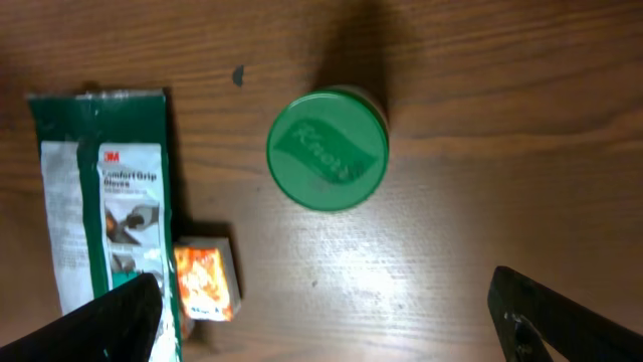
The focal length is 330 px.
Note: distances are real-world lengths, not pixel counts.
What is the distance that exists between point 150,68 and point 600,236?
0.371 meters

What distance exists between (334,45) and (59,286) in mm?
340

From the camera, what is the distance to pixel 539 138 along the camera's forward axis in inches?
8.88

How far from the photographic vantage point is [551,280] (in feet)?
0.835

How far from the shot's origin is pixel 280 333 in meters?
0.325

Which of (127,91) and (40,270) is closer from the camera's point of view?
(127,91)

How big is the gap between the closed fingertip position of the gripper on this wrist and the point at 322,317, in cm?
23.4

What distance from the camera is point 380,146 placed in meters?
0.166

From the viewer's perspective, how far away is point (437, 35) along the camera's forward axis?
0.219 m

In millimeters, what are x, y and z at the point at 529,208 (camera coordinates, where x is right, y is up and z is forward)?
(158, -22, 241)

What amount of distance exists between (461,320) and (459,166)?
13.9 cm

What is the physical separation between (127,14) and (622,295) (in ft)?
1.449

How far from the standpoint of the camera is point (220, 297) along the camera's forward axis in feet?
0.954

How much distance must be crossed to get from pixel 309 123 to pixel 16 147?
0.329 m

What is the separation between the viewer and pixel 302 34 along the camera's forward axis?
23.5 centimetres

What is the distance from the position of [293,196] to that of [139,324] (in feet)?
0.354

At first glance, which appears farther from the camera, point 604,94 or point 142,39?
point 142,39

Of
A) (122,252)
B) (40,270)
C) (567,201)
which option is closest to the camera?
(567,201)

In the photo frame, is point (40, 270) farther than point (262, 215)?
Yes

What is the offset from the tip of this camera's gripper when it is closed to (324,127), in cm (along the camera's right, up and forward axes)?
(0.3, 6.2, 7.3)

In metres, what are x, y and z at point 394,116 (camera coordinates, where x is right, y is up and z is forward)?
(0.056, 0.047, 0.240)

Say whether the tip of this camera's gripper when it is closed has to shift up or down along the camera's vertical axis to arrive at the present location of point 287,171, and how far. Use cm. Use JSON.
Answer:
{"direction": "up", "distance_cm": 3.9}

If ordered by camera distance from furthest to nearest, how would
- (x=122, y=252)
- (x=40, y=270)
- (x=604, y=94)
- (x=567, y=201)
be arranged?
(x=40, y=270) → (x=122, y=252) → (x=567, y=201) → (x=604, y=94)

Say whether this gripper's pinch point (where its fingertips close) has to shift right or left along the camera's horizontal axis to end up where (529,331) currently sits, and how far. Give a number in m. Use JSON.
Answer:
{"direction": "right", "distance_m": 0.051}

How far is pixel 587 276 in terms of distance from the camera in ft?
0.813

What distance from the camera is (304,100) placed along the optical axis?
165 millimetres

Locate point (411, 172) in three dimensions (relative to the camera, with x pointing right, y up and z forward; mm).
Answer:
(71, 5, 250)
